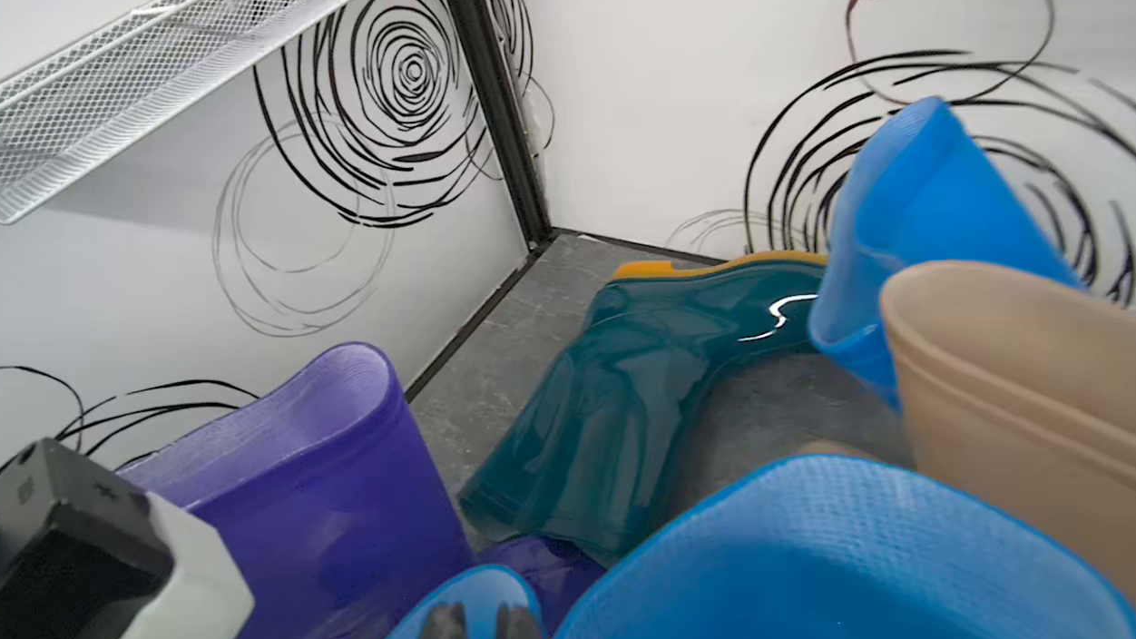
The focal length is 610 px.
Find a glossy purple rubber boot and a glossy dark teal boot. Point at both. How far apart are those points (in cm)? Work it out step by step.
Glossy purple rubber boot: at (306, 474), depth ≈ 24.9 cm
Glossy dark teal boot: at (578, 474), depth ≈ 45.6 cm
Offset across the image ≈ 15.6 cm
Depth offset = 45.6 - 24.9 = 20.7 cm
Distance = sqrt(offset across the image^2 + depth offset^2) = sqrt(15.6^2 + 20.7^2) = 25.9 cm
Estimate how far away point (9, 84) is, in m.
0.385
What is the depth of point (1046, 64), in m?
0.412
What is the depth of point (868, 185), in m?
0.305
